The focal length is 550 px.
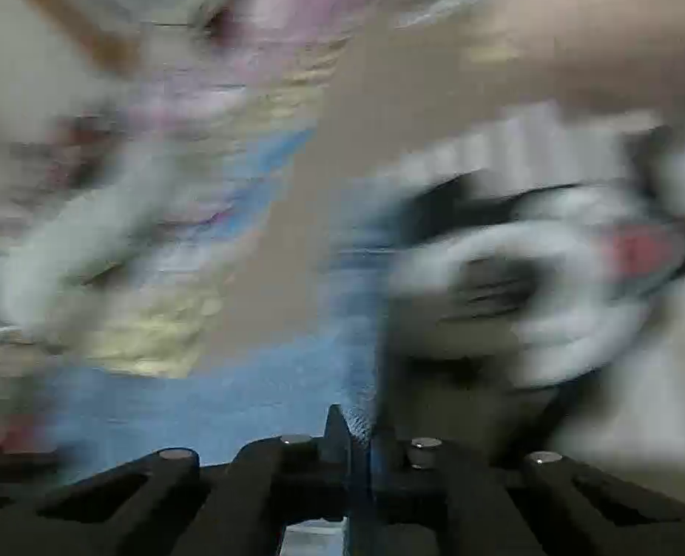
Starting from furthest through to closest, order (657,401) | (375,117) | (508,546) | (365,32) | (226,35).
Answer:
(226,35), (365,32), (375,117), (657,401), (508,546)

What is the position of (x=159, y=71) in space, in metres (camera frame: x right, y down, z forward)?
(-0.435, -0.490, 1.191)

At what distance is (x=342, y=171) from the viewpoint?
13.31 inches

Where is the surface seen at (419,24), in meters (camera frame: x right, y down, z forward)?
(0.066, -0.223, 0.444)

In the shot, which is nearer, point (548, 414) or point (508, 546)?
point (508, 546)

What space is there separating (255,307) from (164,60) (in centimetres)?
110.7

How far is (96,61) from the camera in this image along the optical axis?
1.682 metres

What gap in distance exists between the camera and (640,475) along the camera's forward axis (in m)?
0.112

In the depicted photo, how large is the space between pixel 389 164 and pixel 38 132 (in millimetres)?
1822

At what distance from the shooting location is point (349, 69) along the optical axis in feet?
1.592

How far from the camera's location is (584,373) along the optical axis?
136 mm

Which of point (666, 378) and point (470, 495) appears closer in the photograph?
point (470, 495)

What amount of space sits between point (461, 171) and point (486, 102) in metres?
0.059

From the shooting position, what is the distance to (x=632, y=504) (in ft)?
0.222

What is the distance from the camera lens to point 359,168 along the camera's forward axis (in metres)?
0.324

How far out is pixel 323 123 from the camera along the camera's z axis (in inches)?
16.91

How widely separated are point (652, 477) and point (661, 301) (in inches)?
1.91

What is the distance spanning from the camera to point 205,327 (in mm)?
328

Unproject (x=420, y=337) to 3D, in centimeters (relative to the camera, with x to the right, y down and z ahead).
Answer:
(2.3, 1.8, 16.2)

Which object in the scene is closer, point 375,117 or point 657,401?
point 657,401

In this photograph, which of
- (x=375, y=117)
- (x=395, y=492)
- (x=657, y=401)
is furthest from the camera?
(x=375, y=117)

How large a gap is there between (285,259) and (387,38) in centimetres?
27.7

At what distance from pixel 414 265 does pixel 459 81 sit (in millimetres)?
175
